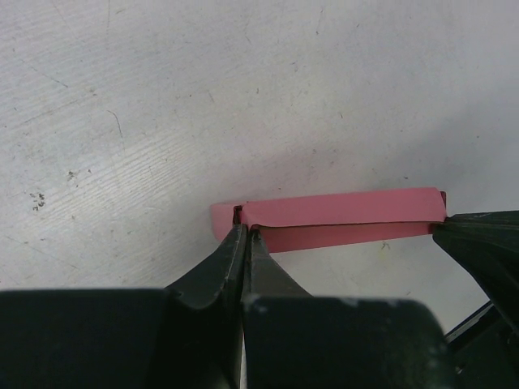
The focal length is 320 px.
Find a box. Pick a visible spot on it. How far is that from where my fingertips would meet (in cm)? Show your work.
Where the fingertips would meet: pixel (247, 234), depth ≈ 14.9 cm
Box: pixel (340, 217), depth ≈ 16.9 cm
Ahead = object depth − fingertip depth = 16.9 − 14.9 = 2.0 cm
Right of the fingertips ≈ 4.9 cm
Down from the fingertips ≈ -0.7 cm
Distance = √(ahead² + right² + down²) = √(2.0² + 4.9² + (-0.7)²) = 5.3 cm
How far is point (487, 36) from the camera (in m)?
0.290
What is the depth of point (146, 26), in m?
0.221
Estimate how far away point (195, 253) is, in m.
0.231
